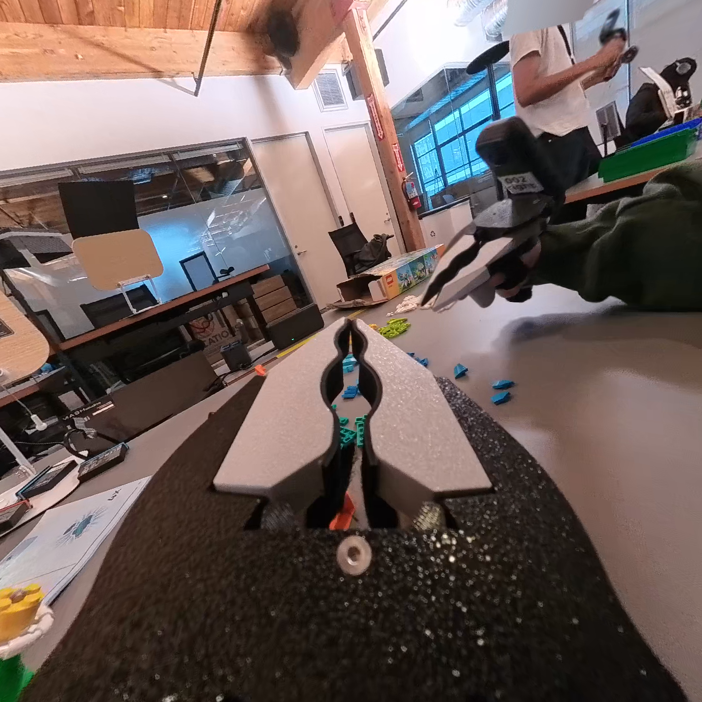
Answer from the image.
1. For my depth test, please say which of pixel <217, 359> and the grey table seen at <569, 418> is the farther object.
pixel <217, 359>
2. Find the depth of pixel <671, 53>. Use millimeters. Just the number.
4398
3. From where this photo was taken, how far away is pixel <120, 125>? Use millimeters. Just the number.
3057
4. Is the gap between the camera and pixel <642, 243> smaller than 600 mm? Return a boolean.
True
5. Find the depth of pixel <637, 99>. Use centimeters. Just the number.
265.7
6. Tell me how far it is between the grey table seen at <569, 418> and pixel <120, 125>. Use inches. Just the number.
177.3
